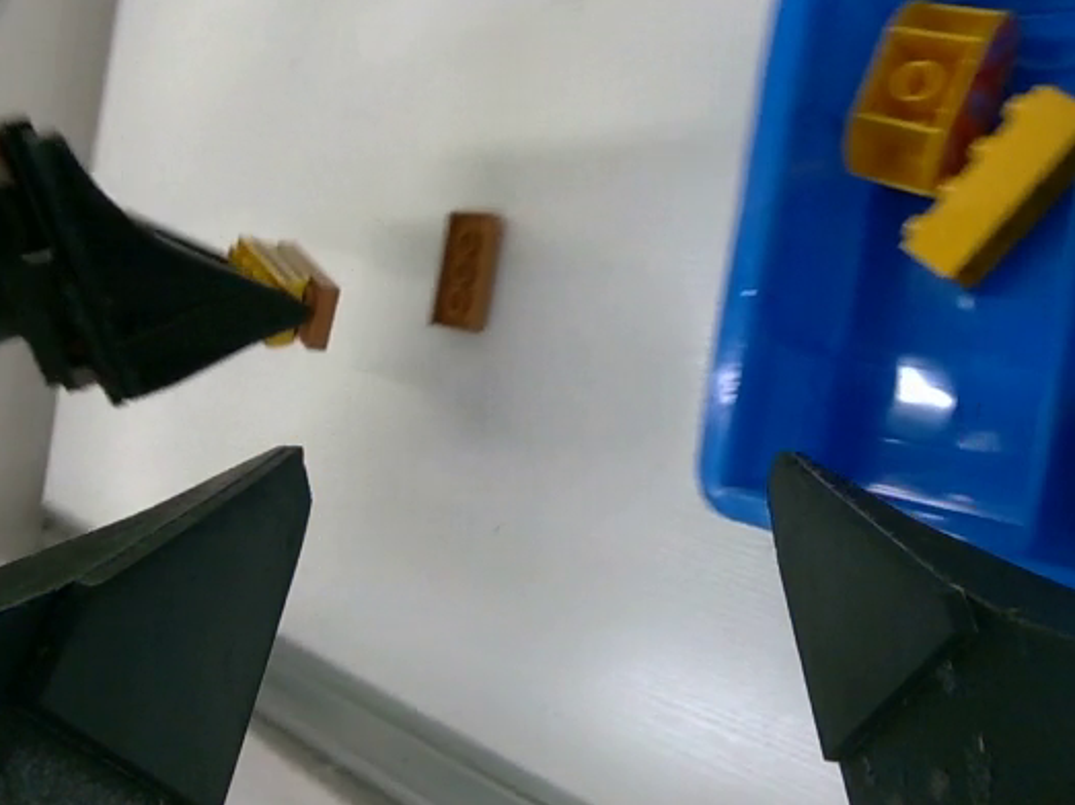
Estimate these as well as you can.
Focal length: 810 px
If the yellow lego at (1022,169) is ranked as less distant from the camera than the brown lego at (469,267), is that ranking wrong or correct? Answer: correct
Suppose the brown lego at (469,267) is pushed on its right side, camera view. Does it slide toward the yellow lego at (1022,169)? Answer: no
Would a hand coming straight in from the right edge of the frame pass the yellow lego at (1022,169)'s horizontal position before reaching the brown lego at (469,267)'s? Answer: yes
